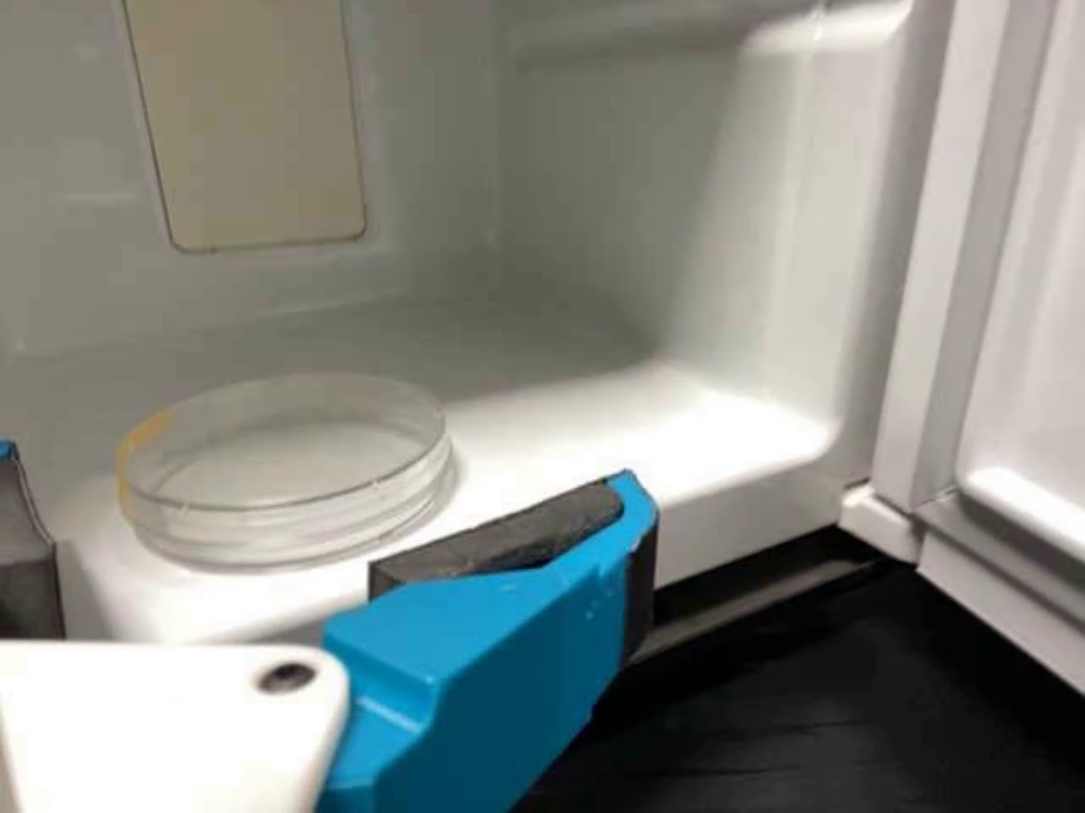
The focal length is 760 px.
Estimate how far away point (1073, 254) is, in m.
0.180
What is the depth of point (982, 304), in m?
0.208
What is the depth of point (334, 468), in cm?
25.9
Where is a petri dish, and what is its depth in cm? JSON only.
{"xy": [292, 470], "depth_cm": 25.7}
